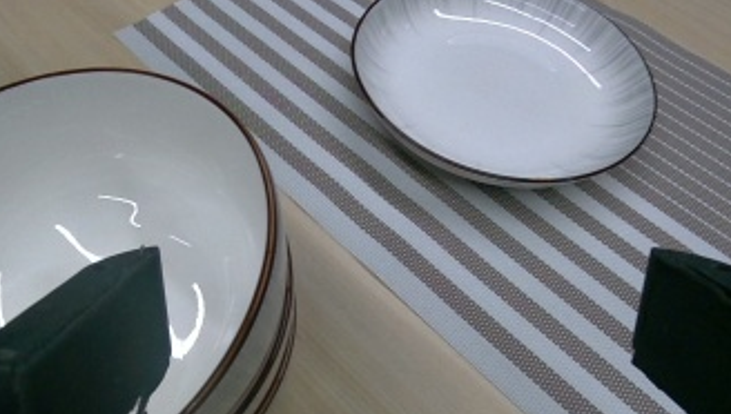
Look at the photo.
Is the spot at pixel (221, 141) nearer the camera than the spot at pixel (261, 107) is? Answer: Yep
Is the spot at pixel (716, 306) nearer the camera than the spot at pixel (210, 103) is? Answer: Yep
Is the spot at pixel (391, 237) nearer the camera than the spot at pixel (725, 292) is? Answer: Nope
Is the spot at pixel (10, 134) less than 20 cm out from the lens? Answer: Yep
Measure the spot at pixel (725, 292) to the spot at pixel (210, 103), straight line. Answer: About 11.9 cm
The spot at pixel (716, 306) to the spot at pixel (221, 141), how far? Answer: About 12.0 cm
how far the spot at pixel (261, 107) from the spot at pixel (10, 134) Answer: About 16.8 cm
